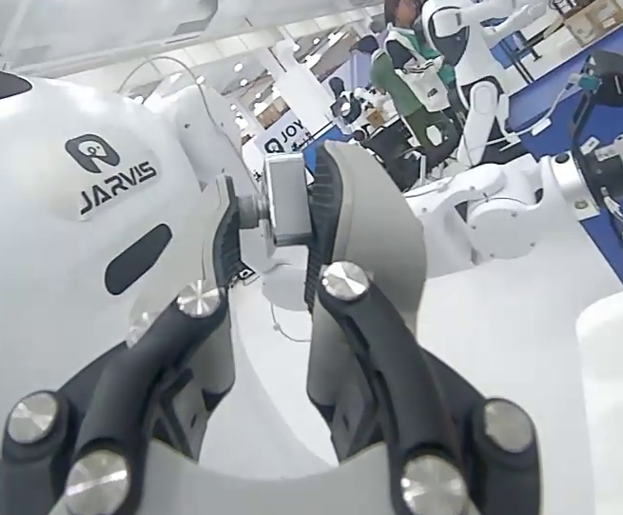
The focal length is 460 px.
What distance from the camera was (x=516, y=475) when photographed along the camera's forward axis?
7.2 centimetres

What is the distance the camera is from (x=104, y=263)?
279mm

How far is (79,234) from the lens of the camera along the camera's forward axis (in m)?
0.265

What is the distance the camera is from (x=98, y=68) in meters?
4.940

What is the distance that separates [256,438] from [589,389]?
0.429 meters

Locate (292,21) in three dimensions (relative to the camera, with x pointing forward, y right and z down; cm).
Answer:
(656.5, -19.0, -362.8)

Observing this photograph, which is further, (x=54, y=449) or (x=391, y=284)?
(x=391, y=284)

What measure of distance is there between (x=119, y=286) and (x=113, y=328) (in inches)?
1.05

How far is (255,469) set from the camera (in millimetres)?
395

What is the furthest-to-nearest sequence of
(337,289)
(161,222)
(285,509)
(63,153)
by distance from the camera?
(161,222), (63,153), (337,289), (285,509)

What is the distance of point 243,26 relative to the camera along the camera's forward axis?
6.315 m

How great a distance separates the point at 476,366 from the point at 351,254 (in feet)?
6.580

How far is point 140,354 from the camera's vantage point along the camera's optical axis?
80 mm

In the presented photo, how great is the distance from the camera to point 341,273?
96 millimetres

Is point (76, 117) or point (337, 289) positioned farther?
point (76, 117)

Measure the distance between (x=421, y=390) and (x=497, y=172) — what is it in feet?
1.703

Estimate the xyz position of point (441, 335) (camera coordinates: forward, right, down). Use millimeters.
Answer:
(2248, 606, 337)

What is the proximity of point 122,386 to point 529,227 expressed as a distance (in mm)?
530

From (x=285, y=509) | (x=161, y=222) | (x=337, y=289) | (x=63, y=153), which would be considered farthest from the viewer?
(x=161, y=222)

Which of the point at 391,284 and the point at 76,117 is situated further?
the point at 76,117

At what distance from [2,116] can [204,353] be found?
10.95 inches

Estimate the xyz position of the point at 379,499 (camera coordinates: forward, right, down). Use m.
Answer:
(0.066, 0.009, 0.031)

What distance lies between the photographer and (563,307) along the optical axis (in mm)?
1964
